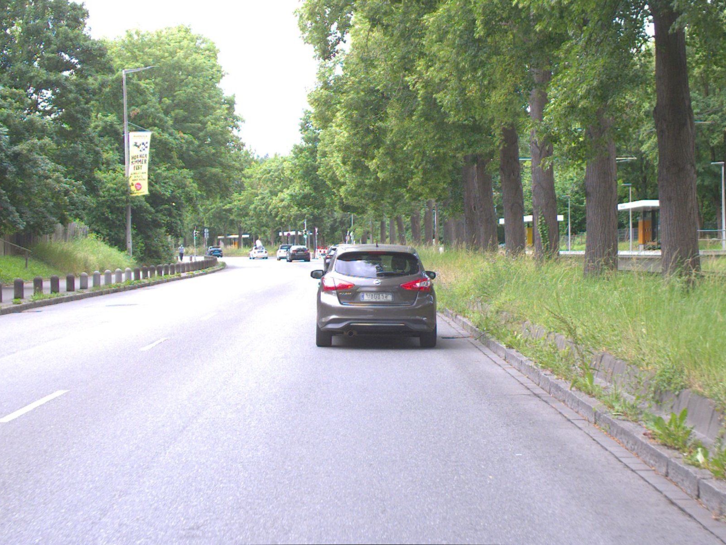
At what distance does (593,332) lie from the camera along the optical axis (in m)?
17.6

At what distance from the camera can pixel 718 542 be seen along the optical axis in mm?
8064

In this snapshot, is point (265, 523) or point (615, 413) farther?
point (615, 413)

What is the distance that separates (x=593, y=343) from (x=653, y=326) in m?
1.46

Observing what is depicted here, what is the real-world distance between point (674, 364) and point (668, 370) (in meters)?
0.63

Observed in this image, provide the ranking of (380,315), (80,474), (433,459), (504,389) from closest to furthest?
(80,474), (433,459), (504,389), (380,315)

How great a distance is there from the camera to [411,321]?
2163 centimetres

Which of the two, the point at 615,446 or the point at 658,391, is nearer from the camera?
the point at 615,446

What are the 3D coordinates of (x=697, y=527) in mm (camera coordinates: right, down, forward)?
(1826, 1383, 8482)

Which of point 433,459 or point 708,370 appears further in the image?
point 708,370

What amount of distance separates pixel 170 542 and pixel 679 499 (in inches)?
129

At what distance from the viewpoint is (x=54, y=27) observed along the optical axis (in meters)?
64.4

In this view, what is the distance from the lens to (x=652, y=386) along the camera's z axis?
13059 mm

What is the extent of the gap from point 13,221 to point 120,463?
144 feet

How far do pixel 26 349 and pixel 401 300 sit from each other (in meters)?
5.38

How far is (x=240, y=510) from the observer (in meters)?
8.84

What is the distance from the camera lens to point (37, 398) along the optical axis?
14936mm

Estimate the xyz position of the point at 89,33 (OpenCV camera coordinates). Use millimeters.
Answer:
(-11279, -9772, 64095)

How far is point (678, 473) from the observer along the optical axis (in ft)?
33.0

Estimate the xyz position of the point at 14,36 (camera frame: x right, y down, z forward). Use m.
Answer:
(-14.59, -9.82, 65.07)

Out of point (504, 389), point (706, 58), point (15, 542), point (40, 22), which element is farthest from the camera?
point (40, 22)

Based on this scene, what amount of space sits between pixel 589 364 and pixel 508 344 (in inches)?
284

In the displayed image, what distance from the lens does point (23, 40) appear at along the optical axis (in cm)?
6478
